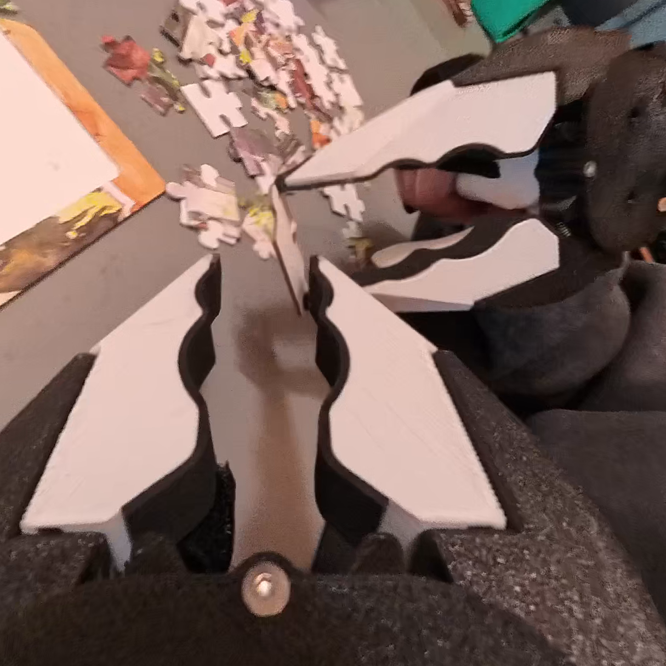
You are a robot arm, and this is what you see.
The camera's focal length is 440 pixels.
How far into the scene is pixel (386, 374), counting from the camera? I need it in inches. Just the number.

3.6

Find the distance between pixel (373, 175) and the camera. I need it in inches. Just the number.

5.6

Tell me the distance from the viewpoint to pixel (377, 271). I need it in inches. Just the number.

6.4

